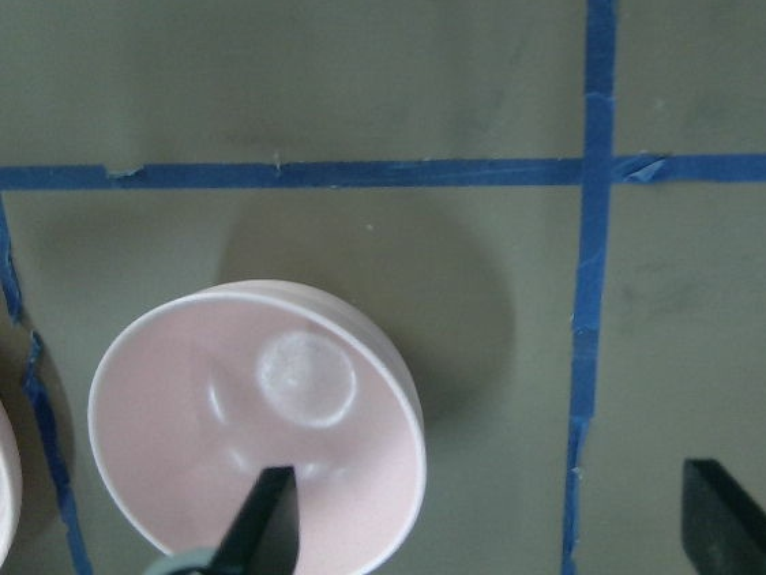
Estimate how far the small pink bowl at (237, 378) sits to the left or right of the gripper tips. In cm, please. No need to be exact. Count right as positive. -10
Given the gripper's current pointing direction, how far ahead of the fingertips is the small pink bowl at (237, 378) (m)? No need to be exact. 0.10
